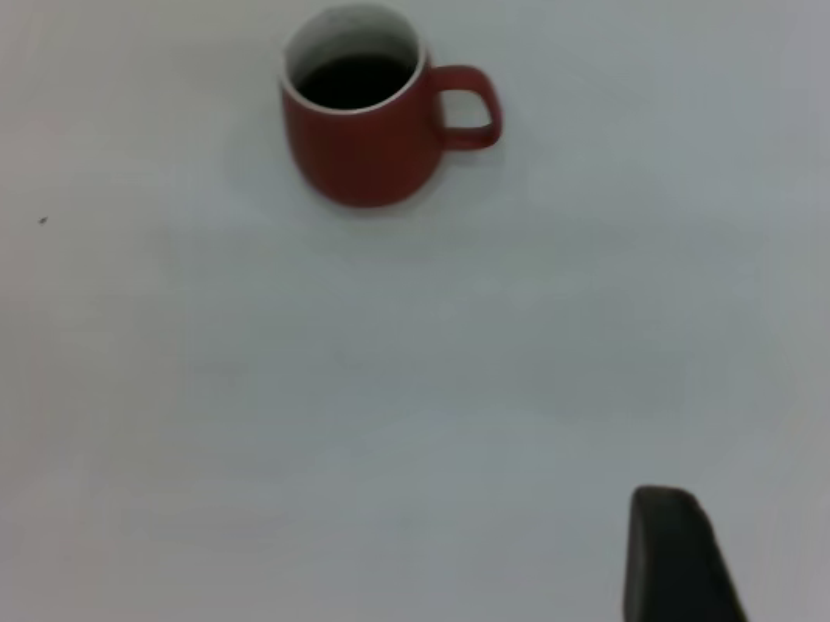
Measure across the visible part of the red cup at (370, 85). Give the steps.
Real size ~ 11.0 cm
Edges: (326, 12), (427, 179)
Size in the image = sqrt((427 - 326)**2 + (179 - 12)**2) = 195 px
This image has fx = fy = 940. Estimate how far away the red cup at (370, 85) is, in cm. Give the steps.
Depth = focal length * real size / size in the image = 940 * 11.0 / 195 = 53.0 cm
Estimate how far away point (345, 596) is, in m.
0.46
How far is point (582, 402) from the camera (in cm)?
50.3
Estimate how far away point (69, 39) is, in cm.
62.8
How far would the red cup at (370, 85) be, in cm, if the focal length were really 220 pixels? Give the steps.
Depth = focal length * real size / size in the image = 220 * 11.0 / 195 = 12.4 cm
